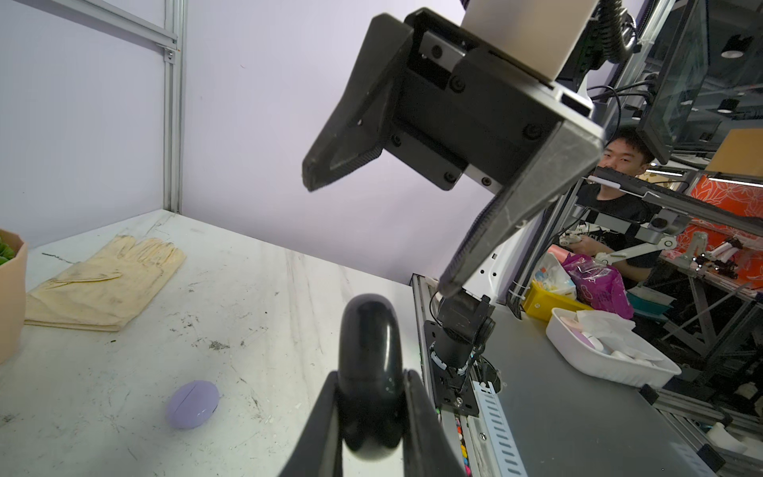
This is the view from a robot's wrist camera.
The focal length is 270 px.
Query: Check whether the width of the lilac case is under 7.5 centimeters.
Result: yes
